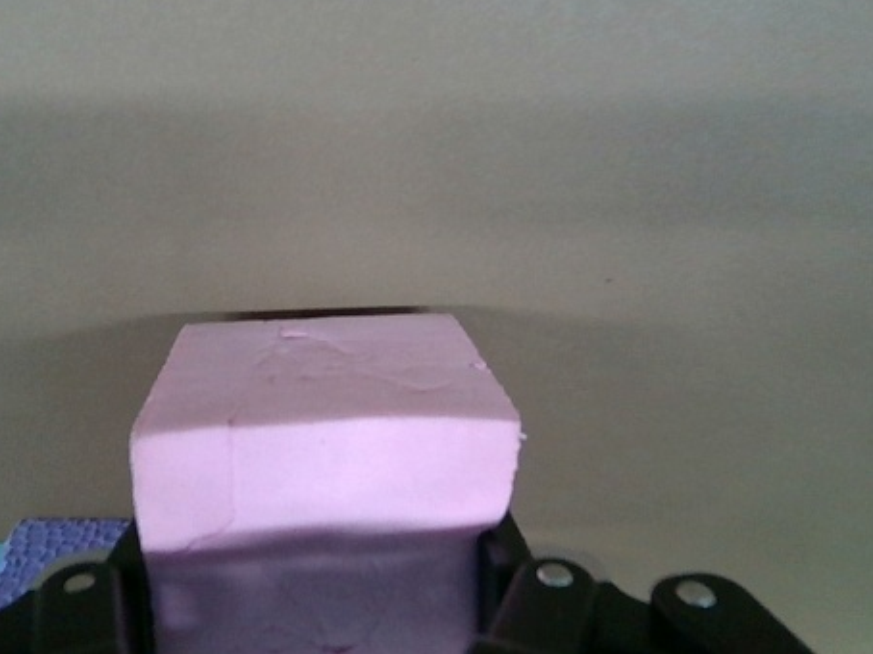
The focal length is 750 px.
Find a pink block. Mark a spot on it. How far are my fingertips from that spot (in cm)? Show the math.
Where the fingertips would meet: pixel (328, 499), depth ≈ 16.4 cm
Pink block: pixel (324, 464), depth ≈ 10.3 cm
Forward = object depth − fingertip depth = 10.3 − 16.4 = -6.1 cm
Right of the fingertips ≈ 0.3 cm
Down from the fingertips ≈ -2.7 cm
Straight-line distance = √(forward² + right² + down²) = √((-6.1)² + 0.3² + (-2.7)²) = 6.7 cm
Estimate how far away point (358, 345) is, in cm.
13.4
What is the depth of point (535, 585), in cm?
11.0
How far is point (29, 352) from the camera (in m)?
0.19
